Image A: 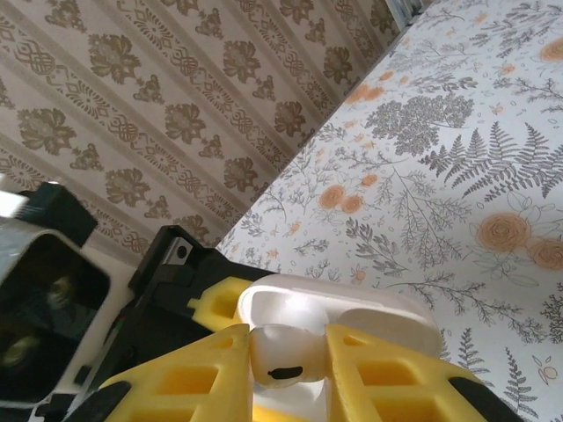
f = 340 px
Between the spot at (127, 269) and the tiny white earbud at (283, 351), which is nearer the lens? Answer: The tiny white earbud at (283, 351)
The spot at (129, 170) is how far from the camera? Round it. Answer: 0.55 meters
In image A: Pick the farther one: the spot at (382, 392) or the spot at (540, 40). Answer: The spot at (540, 40)
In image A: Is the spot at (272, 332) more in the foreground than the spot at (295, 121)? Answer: Yes
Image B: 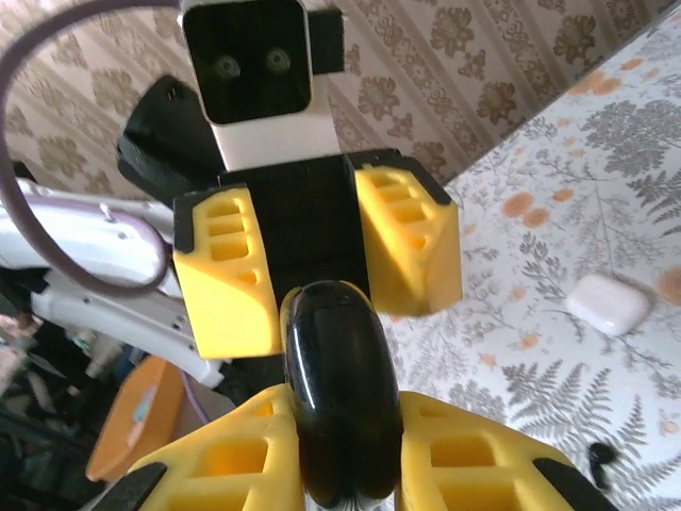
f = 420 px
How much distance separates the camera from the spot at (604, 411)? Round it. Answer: 0.31 meters
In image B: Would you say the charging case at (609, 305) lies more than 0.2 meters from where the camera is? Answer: Yes
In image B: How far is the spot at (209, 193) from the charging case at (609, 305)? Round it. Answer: 0.34 meters
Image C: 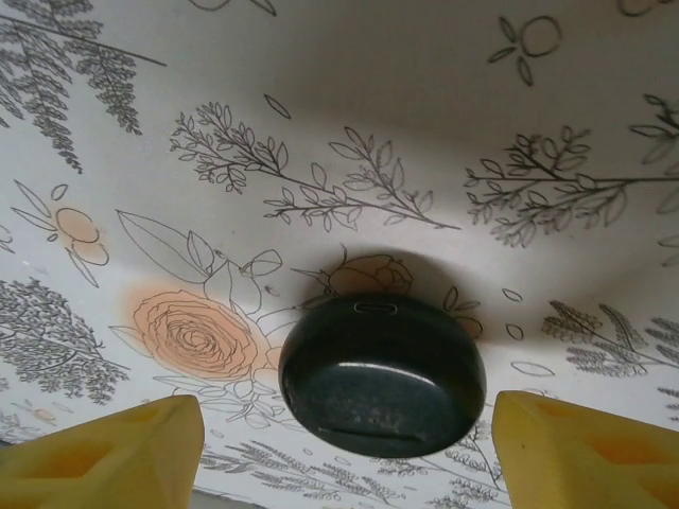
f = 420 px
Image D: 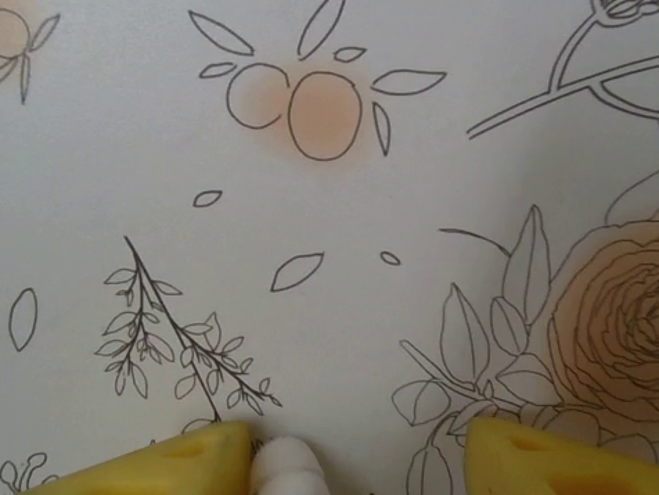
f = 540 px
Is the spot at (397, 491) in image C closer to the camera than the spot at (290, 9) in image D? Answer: No
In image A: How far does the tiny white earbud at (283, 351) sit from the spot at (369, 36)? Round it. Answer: 0.72 meters
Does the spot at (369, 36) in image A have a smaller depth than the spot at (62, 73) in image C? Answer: No
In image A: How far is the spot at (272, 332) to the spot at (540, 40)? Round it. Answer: 0.50 meters
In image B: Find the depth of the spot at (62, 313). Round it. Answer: 0.40 meters
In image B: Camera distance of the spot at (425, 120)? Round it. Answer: 0.68 meters
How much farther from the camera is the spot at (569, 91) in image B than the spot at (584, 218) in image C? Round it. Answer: 0.51 meters
